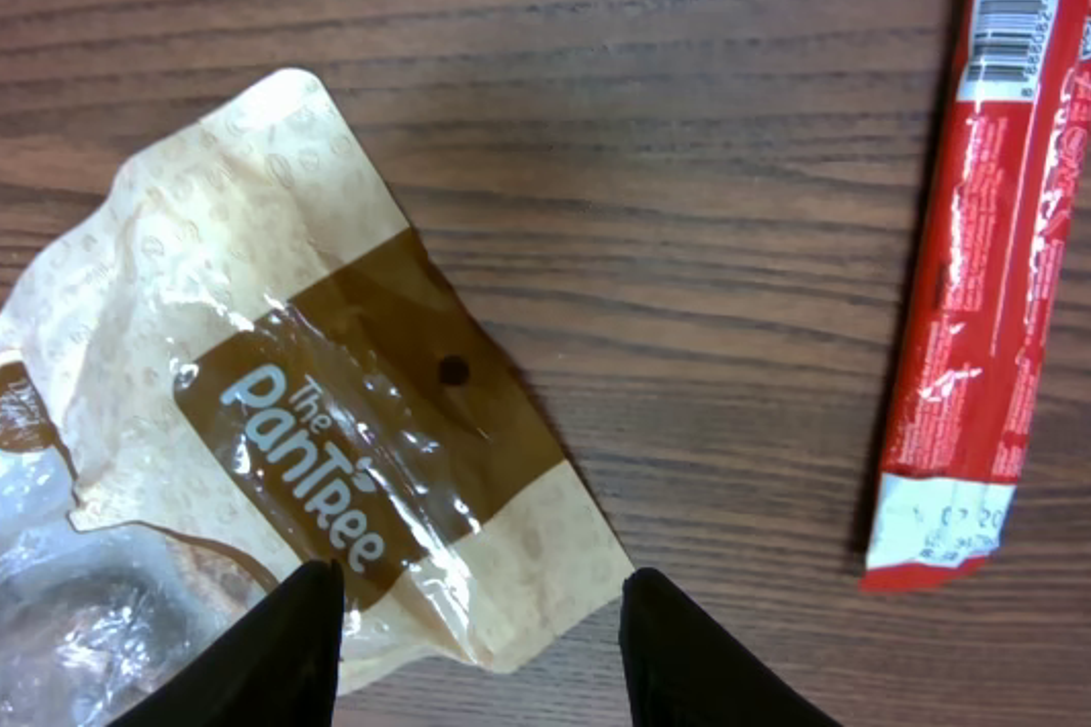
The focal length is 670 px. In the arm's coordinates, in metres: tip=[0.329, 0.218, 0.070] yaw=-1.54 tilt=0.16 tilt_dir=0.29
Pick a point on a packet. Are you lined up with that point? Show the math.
Packet: at (1032, 44)
Where the gripper would land: (500, 420)
Gap right in the image ≈ 0.105 m
Gap up in the image ≈ 0.084 m
Image right, in the arm's axes = (cos(yaw), sin(yaw)) = (cos(-1.54), sin(-1.54)) = (0.031, -1.000)
Image up, in the arm's axes = (-sin(yaw), cos(yaw)) = (1.000, 0.031)
Move = gap right · image right + gap up · image up = 0.105 · (0.031, -1.000) + 0.084 · (1.000, 0.031) = (0.087, -0.102) m
New position = tip + move = (0.329, 0.218) + (0.087, -0.102) = (0.416, 0.116) m
Length of the move = √(0.087² + (-0.102)²) = 0.134 m
Lined up (within 0.02 m)? 0.134 ≥ 0.02, so no
